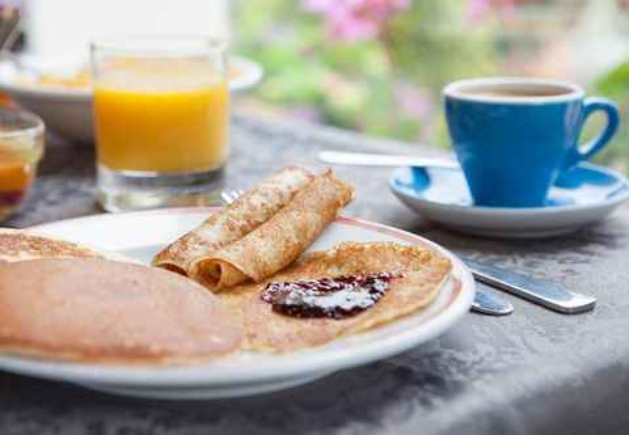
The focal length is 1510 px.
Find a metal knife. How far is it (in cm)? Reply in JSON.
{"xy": [532, 288], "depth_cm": 77.1}
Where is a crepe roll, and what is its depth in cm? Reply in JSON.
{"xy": [275, 237], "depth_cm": 77.2}
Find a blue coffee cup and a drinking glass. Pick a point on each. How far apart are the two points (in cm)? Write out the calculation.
Blue coffee cup: pixel (520, 135), depth: about 88.5 cm
Drinking glass: pixel (160, 121), depth: about 94.5 cm
Gap across the image: about 21.8 cm
Depth gap = 94.5 - 88.5 = 6.0 cm
Straight-line distance = sqrt(gap across the image^2 + depth gap^2) = sqrt(21.8^2 + 6.0^2) = 22.6 cm
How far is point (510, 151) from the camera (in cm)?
89.4
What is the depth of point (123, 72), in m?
0.953
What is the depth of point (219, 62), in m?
0.960
